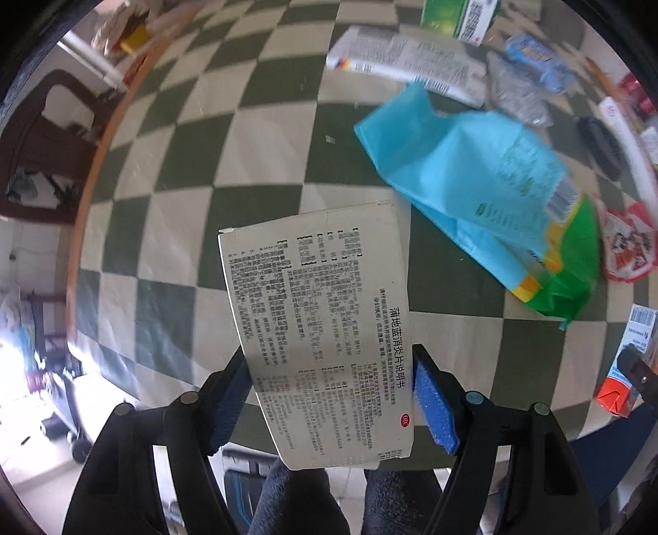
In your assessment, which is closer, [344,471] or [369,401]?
[369,401]

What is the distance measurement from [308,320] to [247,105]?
27.4cm

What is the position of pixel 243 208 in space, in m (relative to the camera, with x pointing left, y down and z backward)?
(0.082, -0.068, -0.219)

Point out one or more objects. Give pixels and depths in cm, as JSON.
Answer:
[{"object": "checkered table", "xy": [230, 152], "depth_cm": 22.6}, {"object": "flat white medicine box", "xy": [316, 312], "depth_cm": 9.2}]

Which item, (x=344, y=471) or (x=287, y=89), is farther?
(x=344, y=471)

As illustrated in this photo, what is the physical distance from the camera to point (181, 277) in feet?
0.731

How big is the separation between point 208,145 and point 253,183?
9.0 centimetres

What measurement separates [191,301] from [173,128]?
0.238 meters

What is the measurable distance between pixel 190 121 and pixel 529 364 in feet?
1.569

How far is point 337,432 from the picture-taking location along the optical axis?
10.0cm

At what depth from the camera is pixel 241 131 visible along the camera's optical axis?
0.227 meters

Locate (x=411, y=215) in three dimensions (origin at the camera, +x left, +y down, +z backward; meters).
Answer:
(-0.069, -0.055, -0.201)

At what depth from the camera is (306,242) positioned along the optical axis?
0.090m

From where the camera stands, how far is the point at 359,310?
0.303 ft

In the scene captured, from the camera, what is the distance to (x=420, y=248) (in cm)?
19.9

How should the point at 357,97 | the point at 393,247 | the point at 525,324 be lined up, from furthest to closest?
the point at 357,97
the point at 525,324
the point at 393,247

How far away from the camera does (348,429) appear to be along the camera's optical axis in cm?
9.9

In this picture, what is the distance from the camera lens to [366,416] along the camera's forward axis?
98 mm
